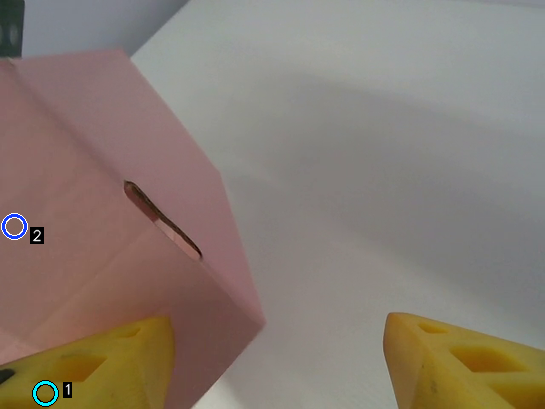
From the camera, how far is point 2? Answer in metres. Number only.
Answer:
0.075
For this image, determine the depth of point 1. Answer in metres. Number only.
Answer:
0.059
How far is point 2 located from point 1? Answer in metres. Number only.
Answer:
0.038
